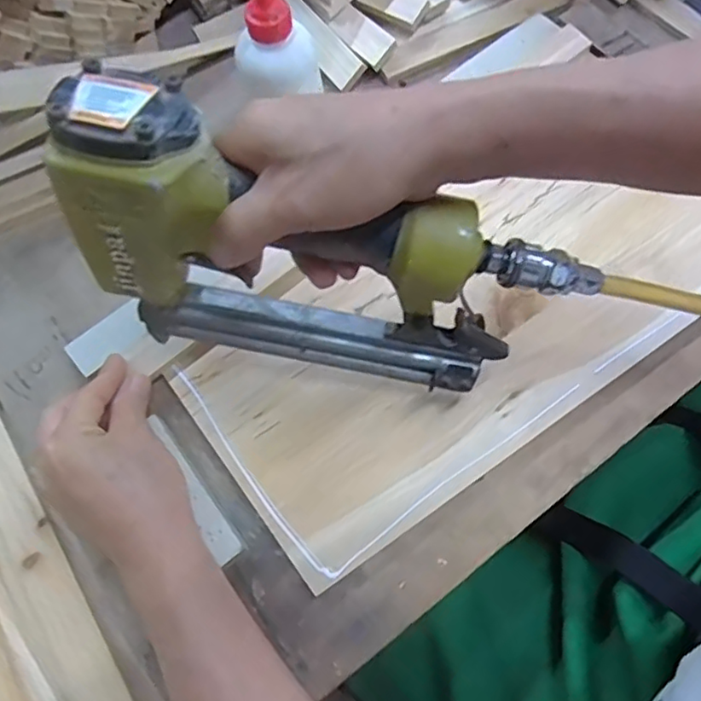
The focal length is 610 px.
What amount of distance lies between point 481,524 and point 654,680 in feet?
0.454

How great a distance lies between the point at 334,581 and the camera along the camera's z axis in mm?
358

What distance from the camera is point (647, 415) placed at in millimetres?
401

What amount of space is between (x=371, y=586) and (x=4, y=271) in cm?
34.6

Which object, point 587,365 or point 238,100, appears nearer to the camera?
point 587,365

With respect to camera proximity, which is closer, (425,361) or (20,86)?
(425,361)

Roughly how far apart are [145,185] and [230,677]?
22.5 centimetres

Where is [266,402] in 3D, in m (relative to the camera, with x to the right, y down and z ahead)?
(-0.055, 0.034, 0.399)

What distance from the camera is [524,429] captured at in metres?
0.389

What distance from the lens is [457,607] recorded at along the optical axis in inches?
17.64

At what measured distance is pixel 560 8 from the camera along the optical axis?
0.525 meters

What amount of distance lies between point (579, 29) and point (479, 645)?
19.45 inches

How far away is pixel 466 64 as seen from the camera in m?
0.520

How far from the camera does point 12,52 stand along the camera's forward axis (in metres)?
0.468

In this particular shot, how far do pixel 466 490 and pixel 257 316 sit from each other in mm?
169

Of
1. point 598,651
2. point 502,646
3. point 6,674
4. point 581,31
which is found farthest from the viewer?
point 581,31

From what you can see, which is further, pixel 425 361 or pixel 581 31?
pixel 581 31

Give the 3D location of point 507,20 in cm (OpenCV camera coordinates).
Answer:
(13.5, -28.4, 52.4)

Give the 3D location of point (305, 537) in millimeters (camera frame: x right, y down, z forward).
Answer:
(-27, 113, 366)

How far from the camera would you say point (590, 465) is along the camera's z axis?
38.6 centimetres

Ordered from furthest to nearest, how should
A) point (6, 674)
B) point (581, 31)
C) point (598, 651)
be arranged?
point (581, 31) → point (598, 651) → point (6, 674)

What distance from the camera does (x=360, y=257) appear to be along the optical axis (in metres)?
0.291

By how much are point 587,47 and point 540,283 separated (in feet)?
1.024
